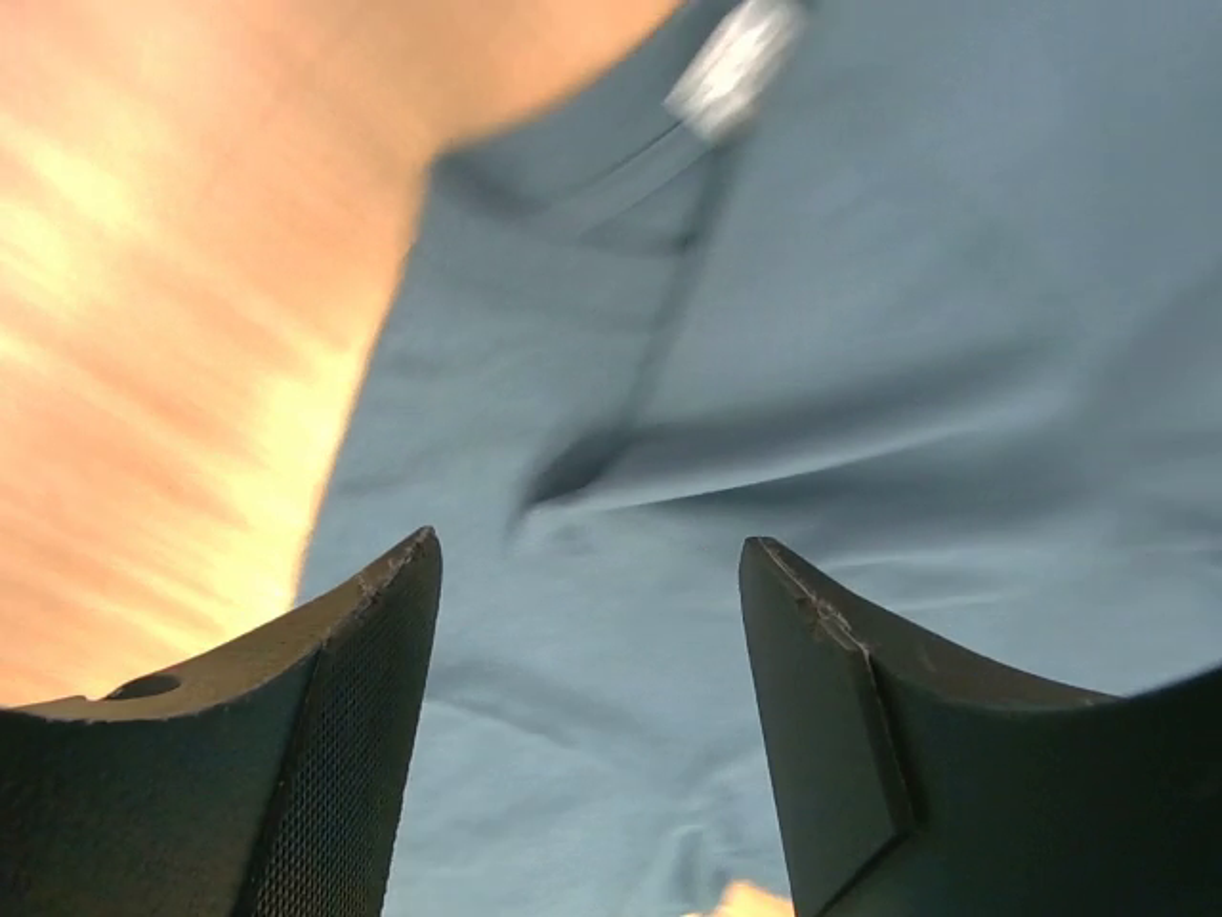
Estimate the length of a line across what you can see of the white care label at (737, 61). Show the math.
Real span ≈ 1.9 cm
Edges: (709, 41), (766, 82)
Span in the image = sqrt((766 - 709)^2 + (82 - 41)^2) = 70 px
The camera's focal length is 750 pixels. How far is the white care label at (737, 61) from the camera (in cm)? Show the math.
Depth = focal length * real span / span in the image = 750 * 1.9 / 70 = 20.4 cm
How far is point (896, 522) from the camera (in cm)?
27.2
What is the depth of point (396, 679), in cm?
11.6
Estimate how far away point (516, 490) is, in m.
0.24
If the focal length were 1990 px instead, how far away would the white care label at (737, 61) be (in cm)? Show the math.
Depth = focal length * real span / span in the image = 1990 * 1.9 / 70 = 54.0 cm
